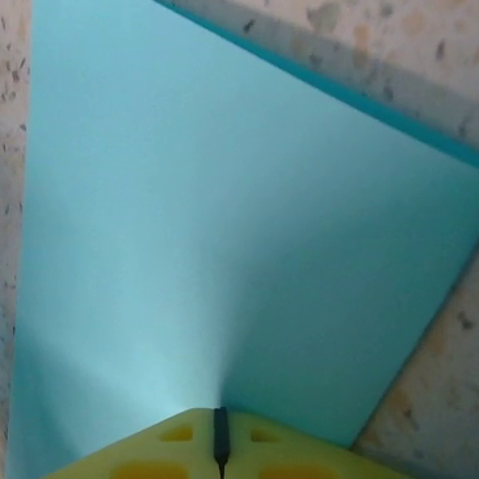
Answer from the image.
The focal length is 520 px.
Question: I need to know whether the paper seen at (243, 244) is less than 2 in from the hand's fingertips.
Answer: yes

